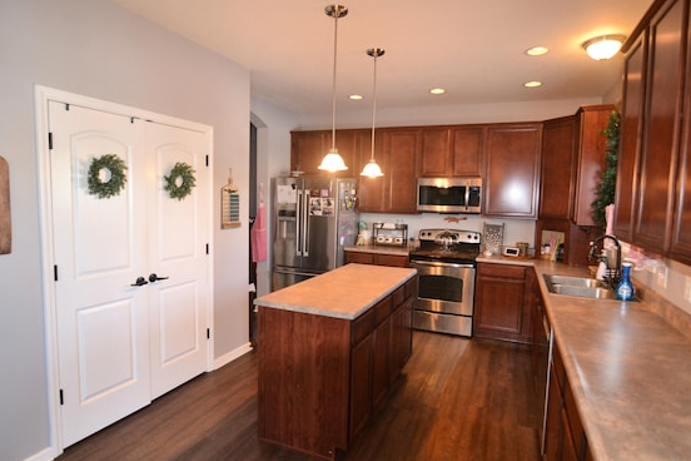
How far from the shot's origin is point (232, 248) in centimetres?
372

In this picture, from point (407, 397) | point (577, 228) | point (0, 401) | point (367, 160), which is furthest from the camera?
point (367, 160)

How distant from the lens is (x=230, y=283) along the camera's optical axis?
3.73 m

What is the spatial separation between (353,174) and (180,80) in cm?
254

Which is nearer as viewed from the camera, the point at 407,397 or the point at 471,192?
the point at 407,397

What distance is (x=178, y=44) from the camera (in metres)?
3.02

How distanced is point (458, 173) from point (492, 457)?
3.14 meters

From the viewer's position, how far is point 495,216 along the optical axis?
4.60 meters

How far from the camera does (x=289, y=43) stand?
3.07 m

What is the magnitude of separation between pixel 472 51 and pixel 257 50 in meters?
1.72

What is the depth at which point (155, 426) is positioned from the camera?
2709 millimetres

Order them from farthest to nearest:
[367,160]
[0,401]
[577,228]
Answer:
[367,160] > [577,228] > [0,401]

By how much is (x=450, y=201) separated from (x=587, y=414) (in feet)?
12.2

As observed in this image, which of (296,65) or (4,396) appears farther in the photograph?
(296,65)

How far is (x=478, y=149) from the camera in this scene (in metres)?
4.60

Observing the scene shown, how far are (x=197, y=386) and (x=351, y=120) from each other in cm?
380

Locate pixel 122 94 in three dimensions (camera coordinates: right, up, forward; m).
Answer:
(-1.46, 0.89, 2.66)

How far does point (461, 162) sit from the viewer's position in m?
4.69

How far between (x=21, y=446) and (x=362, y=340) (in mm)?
1934

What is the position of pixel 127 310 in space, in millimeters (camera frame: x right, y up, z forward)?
(-1495, -545, 2785)

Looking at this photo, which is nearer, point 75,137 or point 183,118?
point 75,137

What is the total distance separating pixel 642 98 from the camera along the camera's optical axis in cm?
191

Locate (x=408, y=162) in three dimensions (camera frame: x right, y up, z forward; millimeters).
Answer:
(787, 846, 4913)
